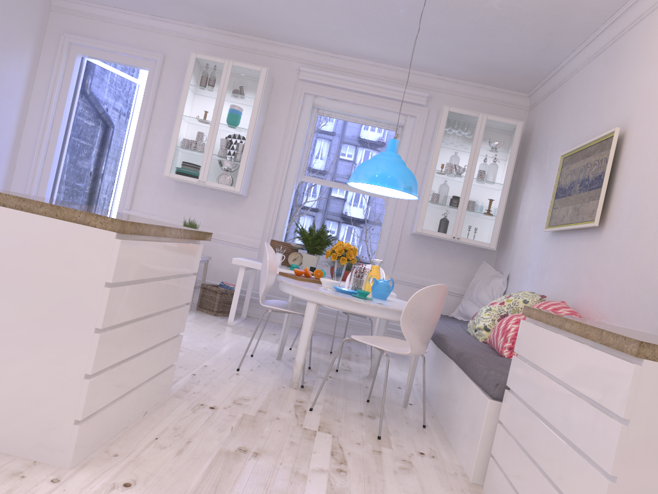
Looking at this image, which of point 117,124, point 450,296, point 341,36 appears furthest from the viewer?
point 117,124

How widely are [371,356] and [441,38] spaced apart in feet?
9.35

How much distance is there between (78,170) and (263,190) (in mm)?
2344

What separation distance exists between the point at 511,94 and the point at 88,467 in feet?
17.9

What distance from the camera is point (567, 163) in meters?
4.30

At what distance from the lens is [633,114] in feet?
11.5

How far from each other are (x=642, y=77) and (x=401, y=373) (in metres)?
2.81

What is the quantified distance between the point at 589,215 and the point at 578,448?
2.26m

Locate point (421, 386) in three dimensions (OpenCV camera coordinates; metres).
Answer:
(0.72, 1.09, 4.44)

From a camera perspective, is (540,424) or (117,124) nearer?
(540,424)

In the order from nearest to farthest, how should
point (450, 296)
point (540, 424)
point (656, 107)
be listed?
point (540, 424)
point (656, 107)
point (450, 296)

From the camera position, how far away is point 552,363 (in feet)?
6.81

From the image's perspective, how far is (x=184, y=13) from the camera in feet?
19.3

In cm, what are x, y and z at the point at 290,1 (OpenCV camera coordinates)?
(-34, -215, 500)

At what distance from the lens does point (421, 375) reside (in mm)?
4564

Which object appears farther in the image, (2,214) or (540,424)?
(540,424)

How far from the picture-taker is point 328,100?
6179mm

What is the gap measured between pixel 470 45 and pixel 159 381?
13.1 feet

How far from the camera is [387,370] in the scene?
2987 mm

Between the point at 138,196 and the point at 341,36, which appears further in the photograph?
the point at 138,196

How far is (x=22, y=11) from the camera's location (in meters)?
5.84

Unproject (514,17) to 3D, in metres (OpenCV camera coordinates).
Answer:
(1.42, -1.76, 4.36)

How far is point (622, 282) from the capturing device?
3.16 meters
